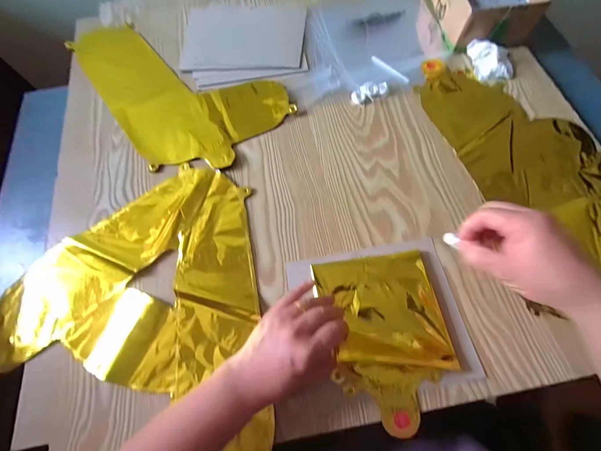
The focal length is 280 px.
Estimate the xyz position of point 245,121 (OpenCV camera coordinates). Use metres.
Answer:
(-0.089, -0.170, 0.459)

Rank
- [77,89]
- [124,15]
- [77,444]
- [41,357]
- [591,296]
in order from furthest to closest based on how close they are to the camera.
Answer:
1. [124,15]
2. [77,89]
3. [41,357]
4. [77,444]
5. [591,296]

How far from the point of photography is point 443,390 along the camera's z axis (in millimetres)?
301

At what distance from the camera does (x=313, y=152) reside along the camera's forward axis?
432mm

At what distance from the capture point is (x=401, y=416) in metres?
0.294

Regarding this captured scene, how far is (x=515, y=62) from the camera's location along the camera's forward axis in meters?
0.481

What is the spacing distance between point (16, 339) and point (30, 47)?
0.851 meters

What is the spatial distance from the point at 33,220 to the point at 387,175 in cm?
54.5

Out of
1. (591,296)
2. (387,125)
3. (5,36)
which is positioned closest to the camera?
(591,296)

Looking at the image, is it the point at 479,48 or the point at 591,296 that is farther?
the point at 479,48

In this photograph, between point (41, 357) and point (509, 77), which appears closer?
point (41, 357)

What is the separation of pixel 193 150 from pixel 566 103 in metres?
0.584

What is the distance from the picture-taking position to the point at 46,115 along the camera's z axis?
22.54 inches

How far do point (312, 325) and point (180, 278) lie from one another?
0.188m

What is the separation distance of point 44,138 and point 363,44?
628mm

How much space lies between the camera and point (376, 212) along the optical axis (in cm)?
38.6

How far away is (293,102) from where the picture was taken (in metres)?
0.467

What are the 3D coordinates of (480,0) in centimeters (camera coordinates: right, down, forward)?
(30.8, -38.4, 48.3)

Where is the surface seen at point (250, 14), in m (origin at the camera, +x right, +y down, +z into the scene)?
(-0.103, -0.431, 0.577)

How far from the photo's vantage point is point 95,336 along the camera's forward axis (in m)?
0.343

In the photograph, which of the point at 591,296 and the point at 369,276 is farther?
the point at 369,276

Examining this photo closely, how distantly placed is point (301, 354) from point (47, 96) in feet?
2.411

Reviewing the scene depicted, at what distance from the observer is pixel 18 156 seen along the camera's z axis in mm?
488
